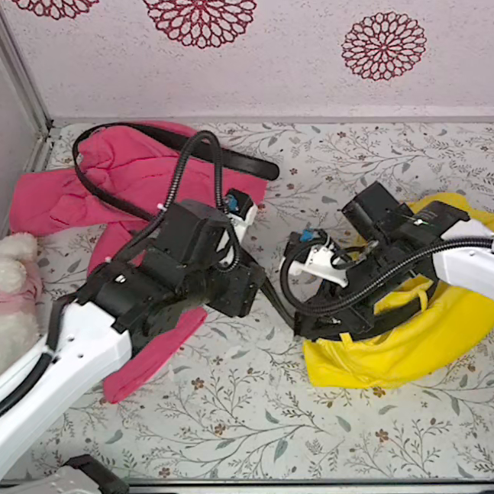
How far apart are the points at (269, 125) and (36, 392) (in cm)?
84.5
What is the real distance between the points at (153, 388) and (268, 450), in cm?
20.1
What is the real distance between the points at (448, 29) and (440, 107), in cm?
20.6
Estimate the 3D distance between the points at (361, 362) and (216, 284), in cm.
26.6
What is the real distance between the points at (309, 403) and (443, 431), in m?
0.200
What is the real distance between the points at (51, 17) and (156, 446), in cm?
77.9
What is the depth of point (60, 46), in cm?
111.8
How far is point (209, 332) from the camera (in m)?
0.930
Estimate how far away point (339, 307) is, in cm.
60.2
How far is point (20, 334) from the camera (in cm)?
83.8
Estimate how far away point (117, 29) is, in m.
1.099
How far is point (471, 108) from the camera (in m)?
1.265
